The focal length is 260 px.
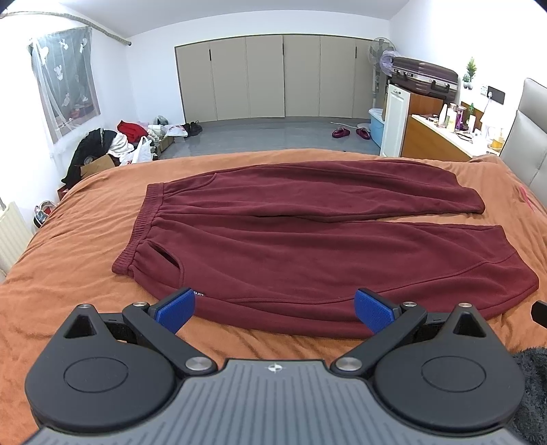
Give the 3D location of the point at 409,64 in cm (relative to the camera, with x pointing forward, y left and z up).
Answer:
(133.0, -97.9, 114.7)

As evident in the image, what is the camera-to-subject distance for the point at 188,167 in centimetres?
76.8

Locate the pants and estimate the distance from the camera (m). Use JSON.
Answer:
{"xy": [274, 239], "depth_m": 0.508}

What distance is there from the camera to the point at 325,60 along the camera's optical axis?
7.789 ft

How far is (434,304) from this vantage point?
1.188 feet

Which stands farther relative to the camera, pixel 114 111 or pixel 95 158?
pixel 114 111

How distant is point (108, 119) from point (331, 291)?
2843 mm

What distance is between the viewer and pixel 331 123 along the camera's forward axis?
2.86 meters

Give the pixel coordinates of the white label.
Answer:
(199, 293)

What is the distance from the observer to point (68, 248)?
1.651ft

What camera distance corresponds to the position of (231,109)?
9.262 ft

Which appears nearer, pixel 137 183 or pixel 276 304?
pixel 276 304

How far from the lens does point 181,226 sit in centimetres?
52.2

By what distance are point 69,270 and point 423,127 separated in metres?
1.79

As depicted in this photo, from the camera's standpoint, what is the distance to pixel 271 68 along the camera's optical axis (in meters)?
2.48

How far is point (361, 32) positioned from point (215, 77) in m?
1.78

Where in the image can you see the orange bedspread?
(68, 308)

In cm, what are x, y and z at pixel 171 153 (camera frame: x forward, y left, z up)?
(242.2, 103.7, 76.1)

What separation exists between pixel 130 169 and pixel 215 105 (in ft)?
7.83
